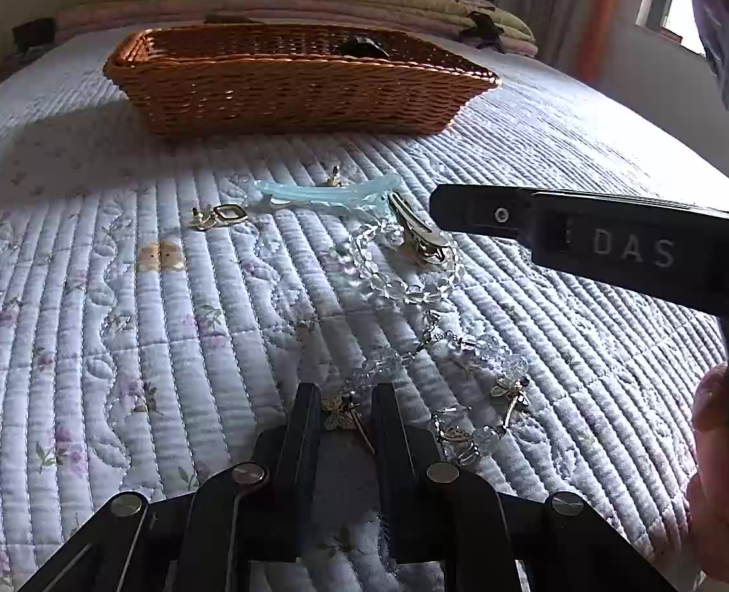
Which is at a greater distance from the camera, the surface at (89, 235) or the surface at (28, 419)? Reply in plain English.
Farther: the surface at (89, 235)
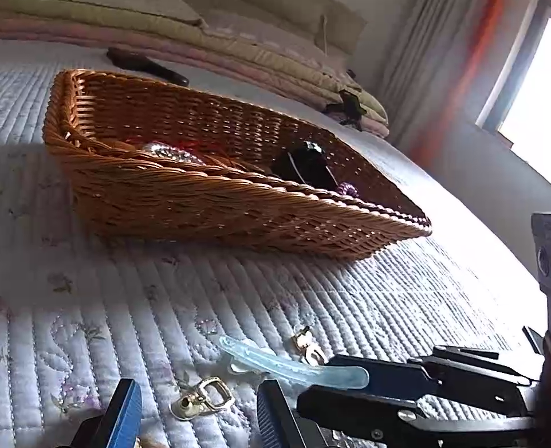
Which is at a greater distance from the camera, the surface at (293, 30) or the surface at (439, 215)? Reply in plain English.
Farther: the surface at (293, 30)
